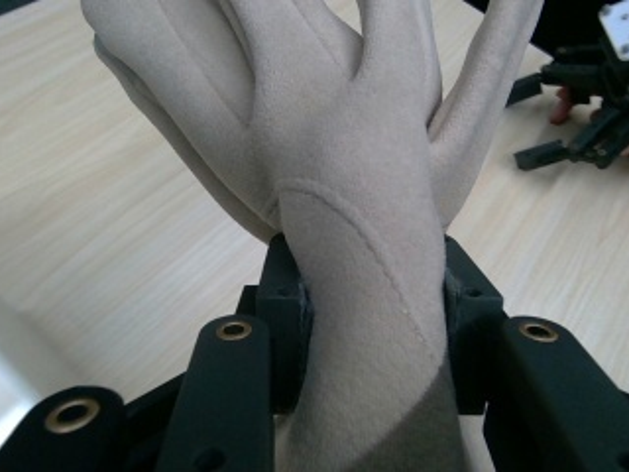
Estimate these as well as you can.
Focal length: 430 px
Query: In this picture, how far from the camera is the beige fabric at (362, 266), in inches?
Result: ~3.1 inches.
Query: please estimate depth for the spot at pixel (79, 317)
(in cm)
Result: ~27.5 centimeters.
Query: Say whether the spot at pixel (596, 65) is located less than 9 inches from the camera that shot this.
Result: No.
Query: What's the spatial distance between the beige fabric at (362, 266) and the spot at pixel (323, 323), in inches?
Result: ~0.5 inches.
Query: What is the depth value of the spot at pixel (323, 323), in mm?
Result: ~80 millimeters.
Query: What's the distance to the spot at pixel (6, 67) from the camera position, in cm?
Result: ~35.4 centimeters.
